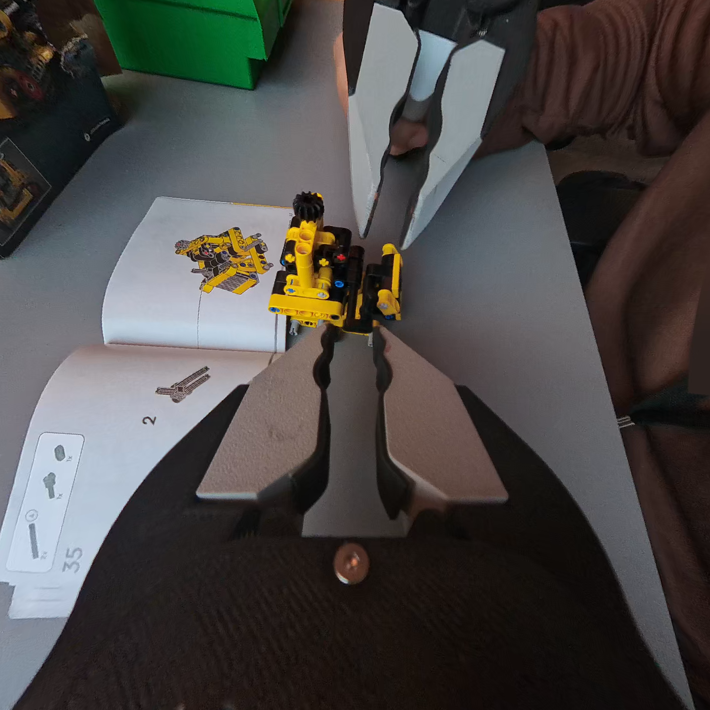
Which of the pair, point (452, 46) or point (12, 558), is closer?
point (12, 558)

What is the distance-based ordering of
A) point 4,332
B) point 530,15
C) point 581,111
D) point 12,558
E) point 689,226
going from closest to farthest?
1. point 12,558
2. point 530,15
3. point 4,332
4. point 689,226
5. point 581,111

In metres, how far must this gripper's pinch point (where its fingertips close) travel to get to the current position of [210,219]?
0.138

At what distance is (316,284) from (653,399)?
0.239 m

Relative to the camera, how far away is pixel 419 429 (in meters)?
0.079

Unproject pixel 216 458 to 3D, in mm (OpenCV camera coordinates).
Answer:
(-33, 25, 72)

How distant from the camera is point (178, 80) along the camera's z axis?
0.268 m

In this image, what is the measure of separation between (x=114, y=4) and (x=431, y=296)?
0.325m

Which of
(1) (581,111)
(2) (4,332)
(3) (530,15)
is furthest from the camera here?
(1) (581,111)

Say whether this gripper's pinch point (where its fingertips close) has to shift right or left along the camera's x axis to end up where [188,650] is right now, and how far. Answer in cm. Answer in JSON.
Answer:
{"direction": "left", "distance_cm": 2.3}

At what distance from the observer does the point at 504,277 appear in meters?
0.218

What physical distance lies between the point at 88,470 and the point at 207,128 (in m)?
0.266

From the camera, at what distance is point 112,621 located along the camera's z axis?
4.7cm

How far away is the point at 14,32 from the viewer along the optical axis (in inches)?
6.42

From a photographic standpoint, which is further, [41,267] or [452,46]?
[41,267]

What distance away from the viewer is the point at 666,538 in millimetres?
192

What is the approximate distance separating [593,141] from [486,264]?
6.676ft

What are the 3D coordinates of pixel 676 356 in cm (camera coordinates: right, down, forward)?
(21.9, 0.1, 20.3)

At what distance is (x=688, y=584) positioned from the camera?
0.183 m

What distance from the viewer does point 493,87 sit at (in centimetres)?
14.7

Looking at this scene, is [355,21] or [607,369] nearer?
[355,21]

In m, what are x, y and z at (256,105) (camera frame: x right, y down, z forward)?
(-0.088, -0.222, 0.265)

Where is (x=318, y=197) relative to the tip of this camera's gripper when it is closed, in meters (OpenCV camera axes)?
(-0.016, -0.054, -0.021)

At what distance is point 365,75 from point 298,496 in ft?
0.600

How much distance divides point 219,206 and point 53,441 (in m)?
0.172

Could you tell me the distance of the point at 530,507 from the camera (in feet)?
0.202

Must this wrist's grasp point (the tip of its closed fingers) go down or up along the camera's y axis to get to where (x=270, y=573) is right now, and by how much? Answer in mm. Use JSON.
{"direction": "down", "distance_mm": 51}
